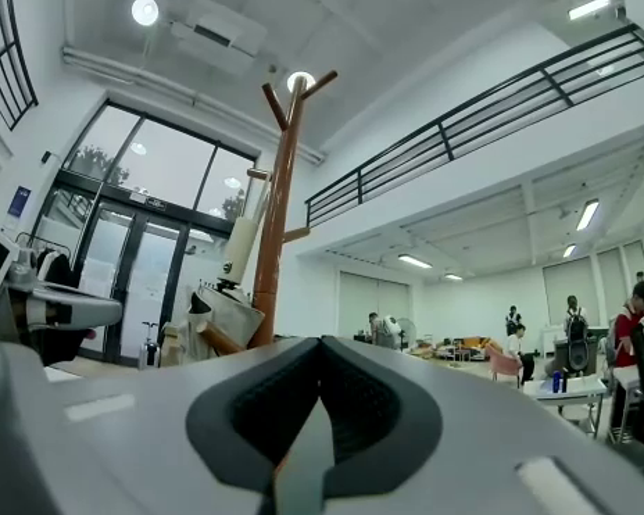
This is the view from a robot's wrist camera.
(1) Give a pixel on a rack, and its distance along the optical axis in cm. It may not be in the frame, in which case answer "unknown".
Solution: (x=274, y=214), 30cm
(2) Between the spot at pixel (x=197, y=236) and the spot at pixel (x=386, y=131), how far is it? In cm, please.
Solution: Looks like 356cm.
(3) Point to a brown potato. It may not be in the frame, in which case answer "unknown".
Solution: unknown
